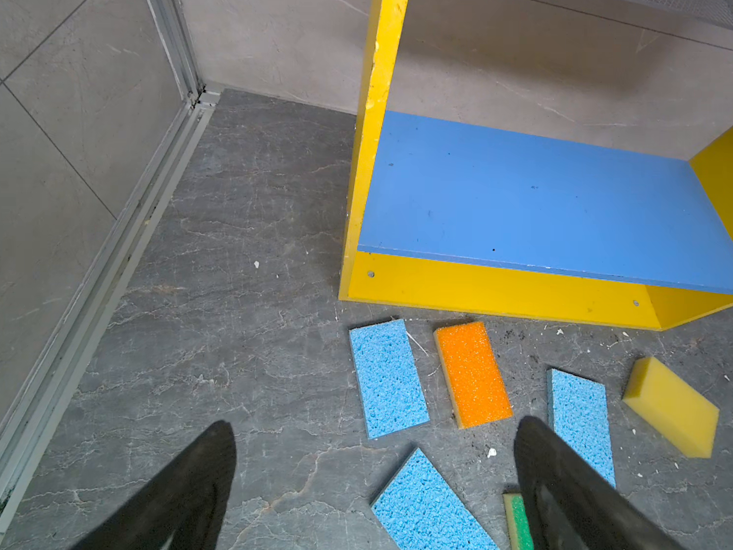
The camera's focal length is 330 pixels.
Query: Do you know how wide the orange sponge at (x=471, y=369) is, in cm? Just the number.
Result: 7.1
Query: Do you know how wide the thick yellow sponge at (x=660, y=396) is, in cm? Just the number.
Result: 7.4
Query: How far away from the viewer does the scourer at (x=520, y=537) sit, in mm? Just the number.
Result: 347
